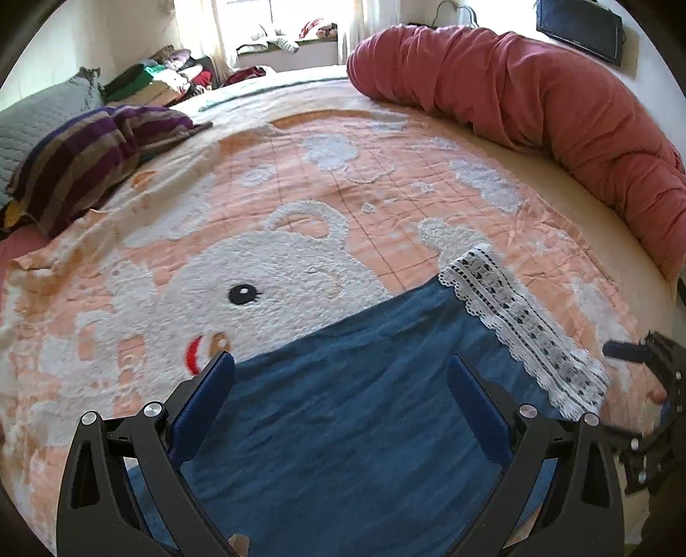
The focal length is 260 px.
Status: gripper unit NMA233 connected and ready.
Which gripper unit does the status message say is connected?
NMA233
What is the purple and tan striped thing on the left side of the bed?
A pillow
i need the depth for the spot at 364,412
16.5 centimeters
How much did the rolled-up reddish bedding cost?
I can't tell its price from the photo.
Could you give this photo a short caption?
Robot gripper over blue fabric on a bed
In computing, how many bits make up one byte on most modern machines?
Eight bits
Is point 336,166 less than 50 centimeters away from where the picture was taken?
yes
